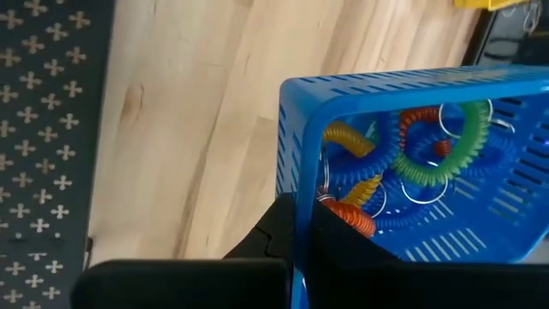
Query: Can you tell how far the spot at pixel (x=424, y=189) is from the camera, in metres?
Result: 0.166
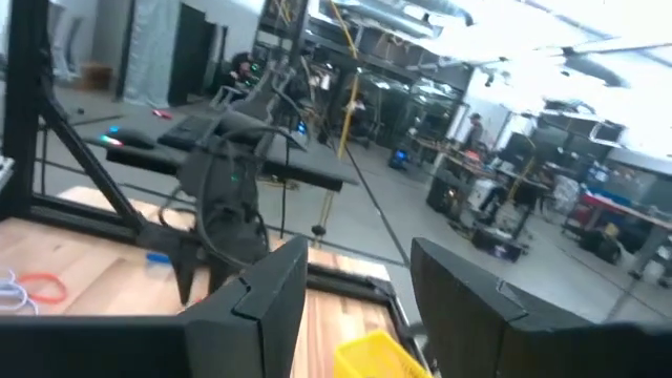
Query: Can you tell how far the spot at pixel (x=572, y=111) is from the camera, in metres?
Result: 4.880
